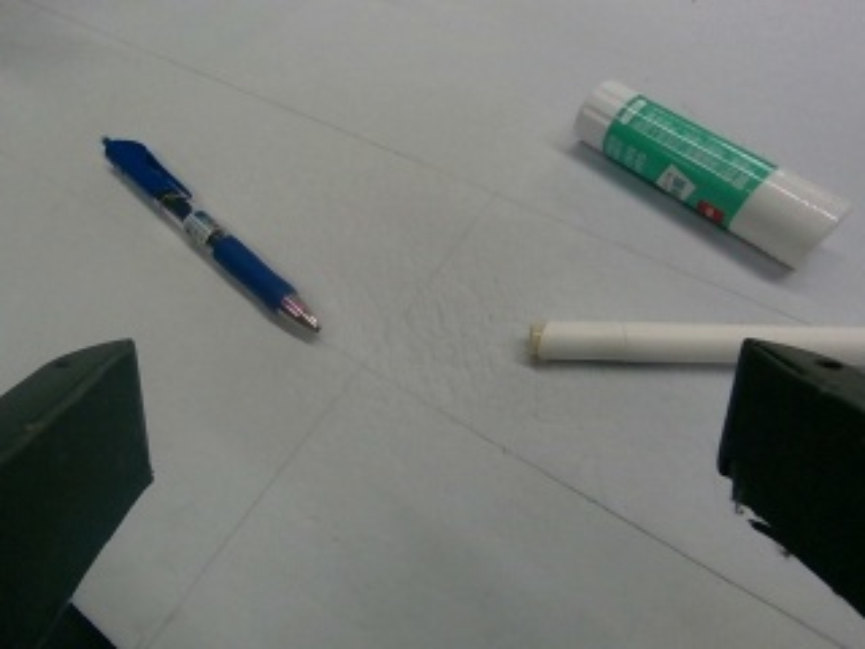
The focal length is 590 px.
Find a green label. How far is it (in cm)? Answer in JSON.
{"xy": [701, 169], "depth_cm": 20.8}
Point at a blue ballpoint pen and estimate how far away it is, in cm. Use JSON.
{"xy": [133, 160], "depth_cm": 25.7}
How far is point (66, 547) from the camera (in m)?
0.068
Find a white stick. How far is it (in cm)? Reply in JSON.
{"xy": [563, 342], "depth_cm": 19.0}
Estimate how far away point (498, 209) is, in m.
0.234
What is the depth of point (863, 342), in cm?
18.5
